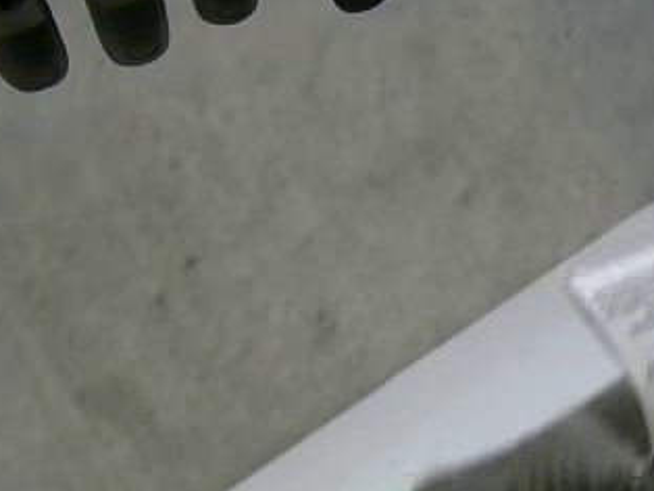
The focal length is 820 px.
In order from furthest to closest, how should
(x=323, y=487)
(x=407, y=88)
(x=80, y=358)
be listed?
(x=407, y=88) → (x=80, y=358) → (x=323, y=487)

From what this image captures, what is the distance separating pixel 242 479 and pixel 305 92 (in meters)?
0.324

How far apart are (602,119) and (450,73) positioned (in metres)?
0.184

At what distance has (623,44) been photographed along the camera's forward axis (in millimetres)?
869

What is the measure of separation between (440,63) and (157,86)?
266 mm

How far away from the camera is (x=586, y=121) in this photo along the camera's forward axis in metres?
0.830

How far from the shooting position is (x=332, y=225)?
697 millimetres

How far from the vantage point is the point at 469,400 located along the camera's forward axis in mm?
508

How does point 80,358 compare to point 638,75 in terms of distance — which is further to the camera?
point 638,75

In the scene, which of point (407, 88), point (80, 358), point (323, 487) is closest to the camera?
point (323, 487)

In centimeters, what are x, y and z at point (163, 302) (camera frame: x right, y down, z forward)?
(-12.3, 4.4, 63.0)

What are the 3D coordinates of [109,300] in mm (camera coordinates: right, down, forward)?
(-160, 42, 615)

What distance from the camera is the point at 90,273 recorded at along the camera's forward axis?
0.613m

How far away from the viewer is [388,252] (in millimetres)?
714

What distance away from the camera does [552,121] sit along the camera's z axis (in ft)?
2.664

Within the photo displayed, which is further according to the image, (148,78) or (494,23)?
(494,23)

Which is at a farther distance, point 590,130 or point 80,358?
point 590,130

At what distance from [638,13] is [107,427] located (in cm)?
69.1

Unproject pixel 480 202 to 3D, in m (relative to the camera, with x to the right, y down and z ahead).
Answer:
(0.143, -0.039, 0.761)

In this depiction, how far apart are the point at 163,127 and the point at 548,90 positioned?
1.277 feet

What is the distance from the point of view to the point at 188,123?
0.663 metres

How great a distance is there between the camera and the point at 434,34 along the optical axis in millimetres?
772

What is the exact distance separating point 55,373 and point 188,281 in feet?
0.388
